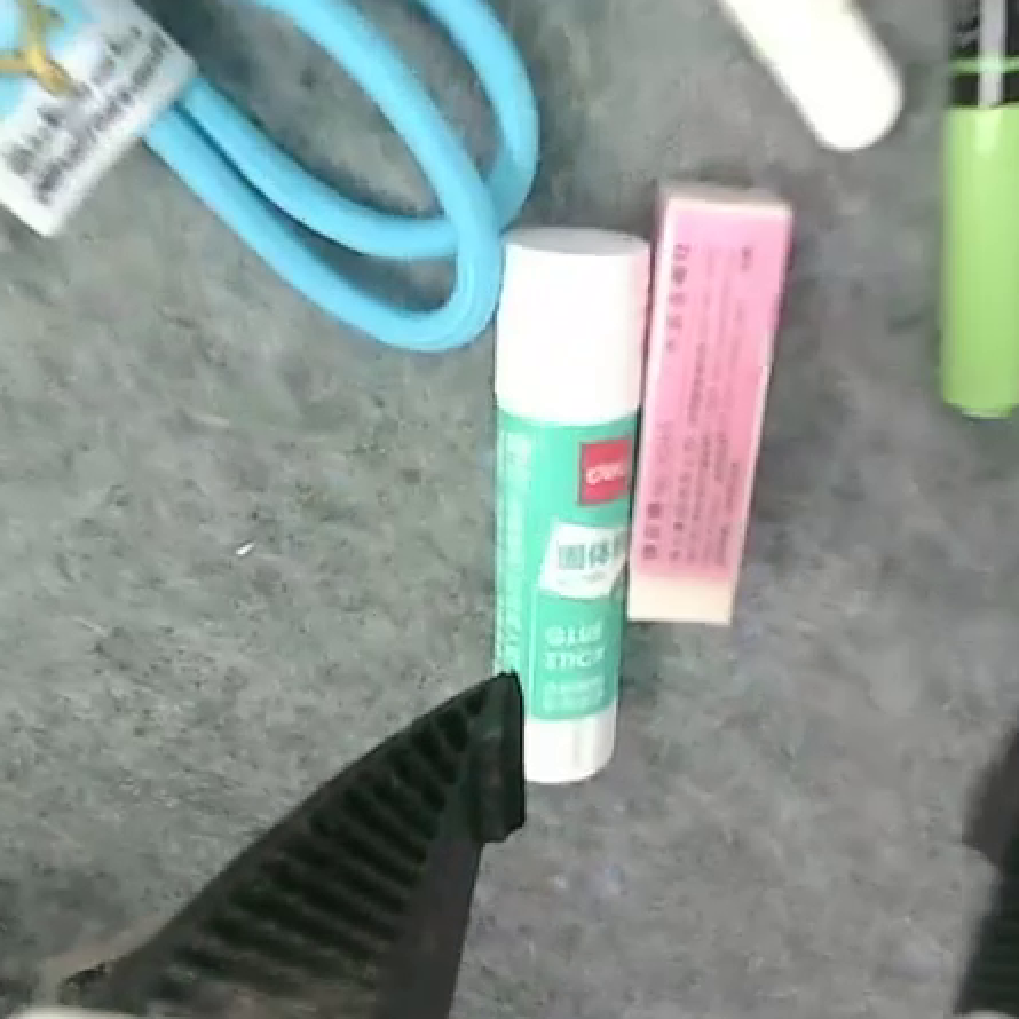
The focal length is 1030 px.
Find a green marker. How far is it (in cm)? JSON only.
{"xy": [1006, 255], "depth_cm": 13.4}
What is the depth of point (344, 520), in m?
0.165
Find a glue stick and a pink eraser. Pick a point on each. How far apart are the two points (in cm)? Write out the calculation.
Glue stick: pixel (566, 491), depth ≈ 14.1 cm
Pink eraser: pixel (708, 401), depth ≈ 13.9 cm
Difference across the image ≈ 2.3 cm
Depth difference = 14.1 - 13.9 = 0.2 cm
Distance = √(difference across the image² + depth difference²) = √(2.3² + 0.2²) = 2.3 cm
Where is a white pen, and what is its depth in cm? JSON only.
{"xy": [823, 56], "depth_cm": 12.6}
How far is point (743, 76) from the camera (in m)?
0.134
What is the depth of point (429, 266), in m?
0.146
